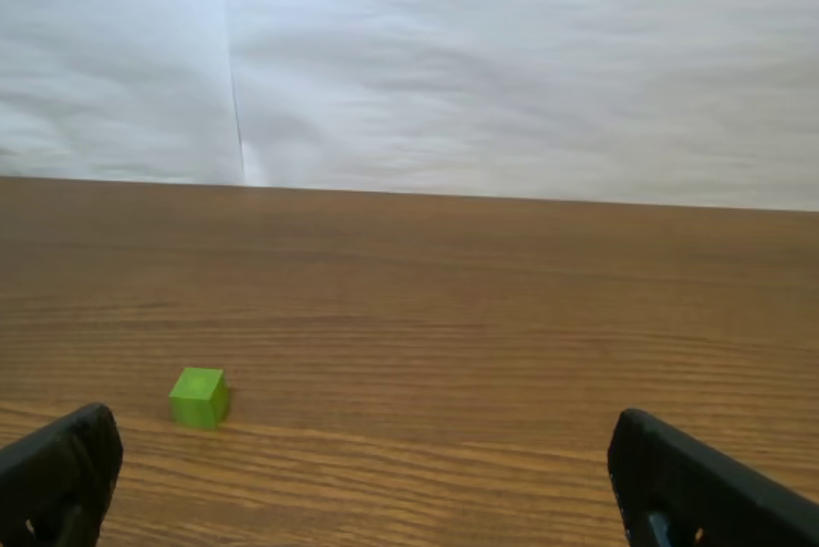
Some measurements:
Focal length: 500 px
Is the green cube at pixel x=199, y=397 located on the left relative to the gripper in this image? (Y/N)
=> Y
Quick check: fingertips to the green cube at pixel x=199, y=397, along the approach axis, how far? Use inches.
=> 6 in along the approach axis.
